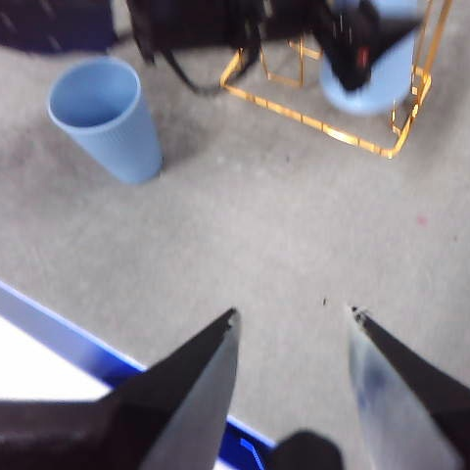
The rack @ (311, 122): how far in front of the fingers, along the direction the hand points? (Unit: m)
0.40 m
Which way must you shift to be aligned with the rack @ (311, 122): left or right?
right
